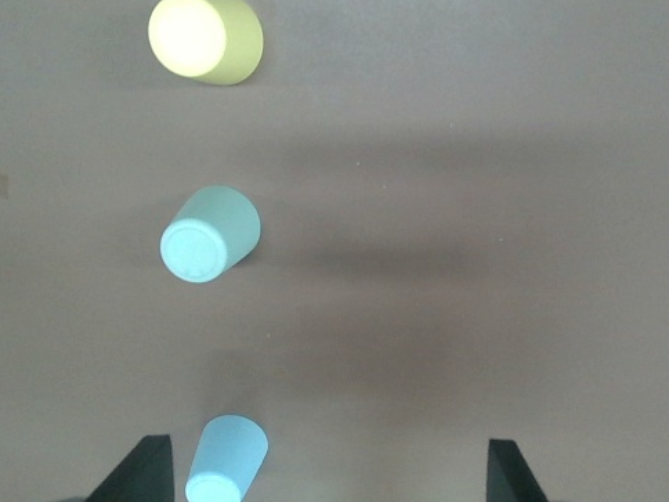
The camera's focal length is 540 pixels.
In camera coordinates, pixel (614, 51) has a depth of 17.3 inches.
Checking pixel (630, 116) against pixel (610, 382), the farther from the camera turns out to be pixel (610, 382).
Going straight from pixel (25, 112) to pixel (242, 125) covers 7.9 inches.
Along the camera's viewing axis, pixel (447, 67) is 18.0 inches out.
Of pixel (91, 296) and pixel (242, 125), the lower depth value goes to pixel (242, 125).
Pixel (25, 112) lies at roughly 20.0 inches from the camera.
